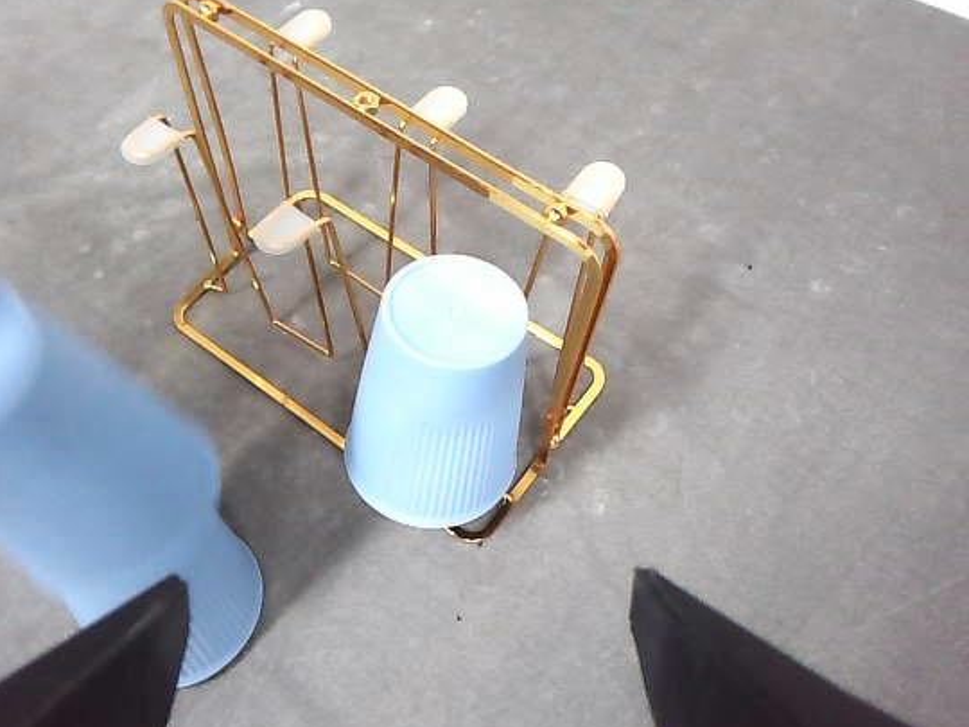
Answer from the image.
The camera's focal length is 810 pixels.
Please estimate the real-world length of the cup located at 433,435, taking its longest visible dimension. At full length, the cup located at 433,435 measures close to 11.7 cm.
Jaw opening for the cup located at 433,435? The physical width of the cup located at 433,435 comes out to 6.5 cm.
How far does the cup located at 433,435 lie from the point of view of this shot? The cup located at 433,435 is at a depth of 31.2 cm.
